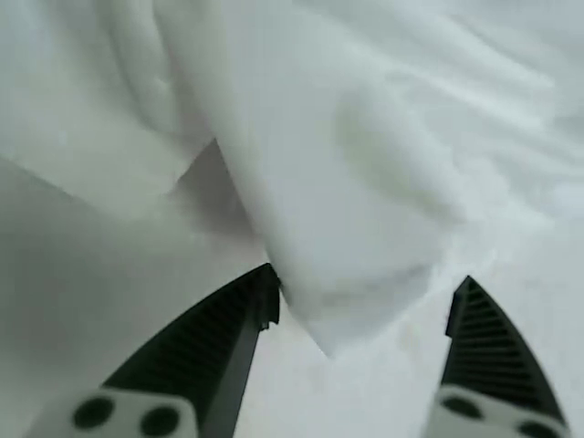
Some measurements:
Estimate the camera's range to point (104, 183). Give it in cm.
It's about 13.1 centimeters away.

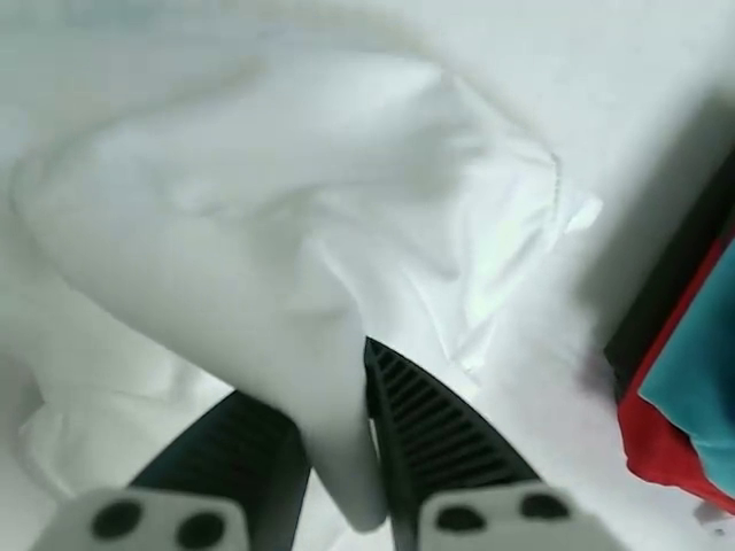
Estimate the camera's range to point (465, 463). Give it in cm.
It's about 8.8 centimeters away.

